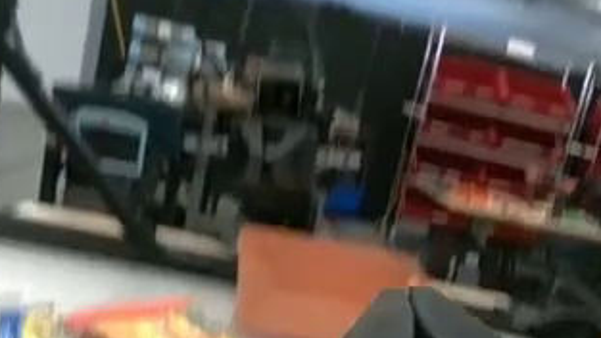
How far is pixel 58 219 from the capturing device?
807mm

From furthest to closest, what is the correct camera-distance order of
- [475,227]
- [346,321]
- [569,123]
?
1. [569,123]
2. [475,227]
3. [346,321]

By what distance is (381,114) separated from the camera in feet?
14.41

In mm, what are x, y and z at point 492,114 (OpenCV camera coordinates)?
(1362, -385, 4350)

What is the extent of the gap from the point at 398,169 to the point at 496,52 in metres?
1.06

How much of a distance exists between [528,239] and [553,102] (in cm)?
150.9

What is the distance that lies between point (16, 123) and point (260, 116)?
3631mm

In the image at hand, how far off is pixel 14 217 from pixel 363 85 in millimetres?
3746

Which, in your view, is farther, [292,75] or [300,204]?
[300,204]

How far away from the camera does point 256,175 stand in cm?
57.2

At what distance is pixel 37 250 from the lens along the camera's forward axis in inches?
28.68

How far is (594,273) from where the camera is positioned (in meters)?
3.62

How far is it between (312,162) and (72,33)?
399.4 cm

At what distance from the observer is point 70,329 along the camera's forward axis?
49.4 centimetres

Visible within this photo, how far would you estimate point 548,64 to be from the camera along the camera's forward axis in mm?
4313

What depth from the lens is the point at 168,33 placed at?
285.5 cm

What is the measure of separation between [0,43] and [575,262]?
140.64 inches

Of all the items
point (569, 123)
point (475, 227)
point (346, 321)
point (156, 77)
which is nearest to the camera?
point (346, 321)

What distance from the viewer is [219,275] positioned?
75.6 centimetres

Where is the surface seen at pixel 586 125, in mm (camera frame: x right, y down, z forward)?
(2040, -308, 4321)

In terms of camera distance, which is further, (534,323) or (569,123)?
(569,123)

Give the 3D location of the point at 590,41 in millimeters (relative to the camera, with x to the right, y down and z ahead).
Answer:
(2040, -897, 4287)

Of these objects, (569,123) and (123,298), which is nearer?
(123,298)
